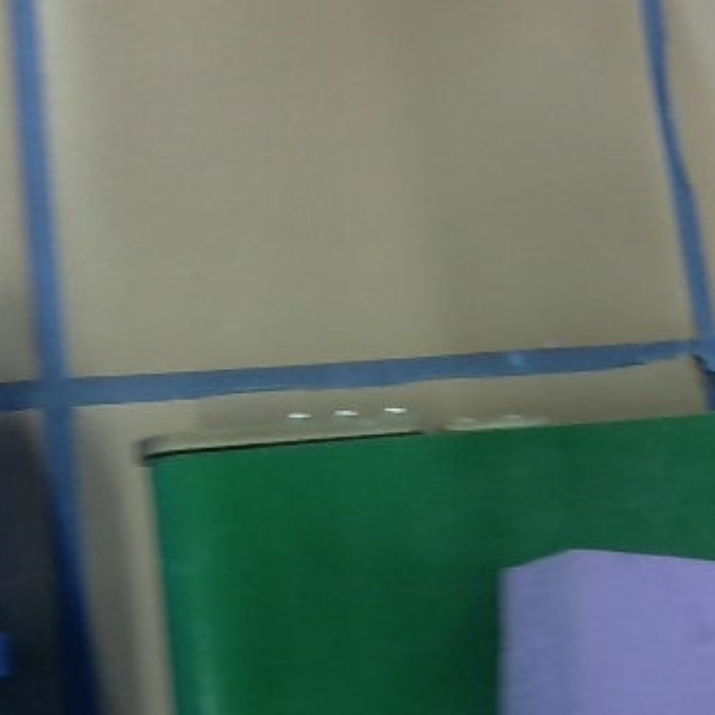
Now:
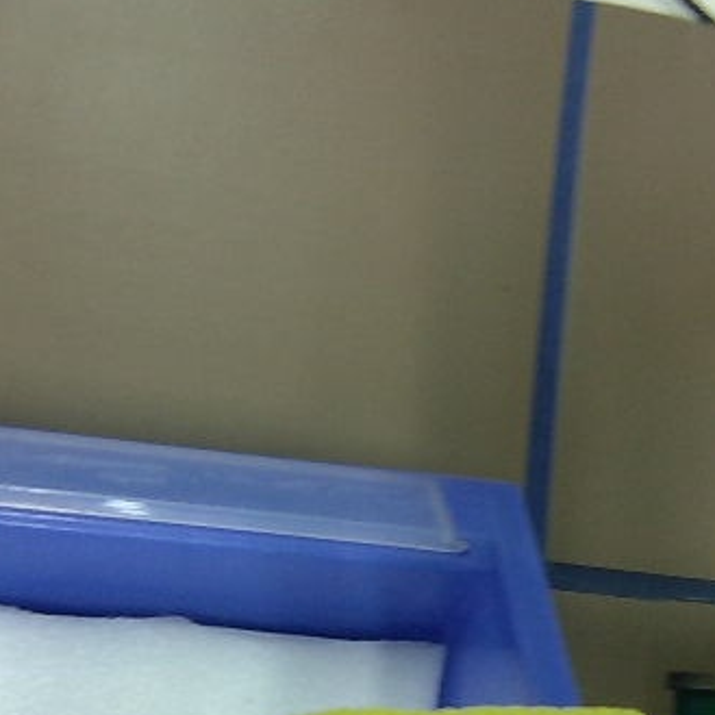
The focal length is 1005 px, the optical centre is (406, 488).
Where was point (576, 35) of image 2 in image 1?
out of view
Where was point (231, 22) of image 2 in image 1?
out of view
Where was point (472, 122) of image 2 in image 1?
out of view
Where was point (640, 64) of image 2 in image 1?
out of view
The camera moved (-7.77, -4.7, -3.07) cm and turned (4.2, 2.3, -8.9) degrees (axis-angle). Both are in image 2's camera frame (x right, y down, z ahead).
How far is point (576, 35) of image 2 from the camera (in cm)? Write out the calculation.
Match in image 1: out of view, so can't triangulate
Depth by eye ≈ 44.3 cm
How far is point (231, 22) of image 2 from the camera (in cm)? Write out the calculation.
Match in image 1: out of view, so can't triangulate
Depth by eye ≈ 40.9 cm
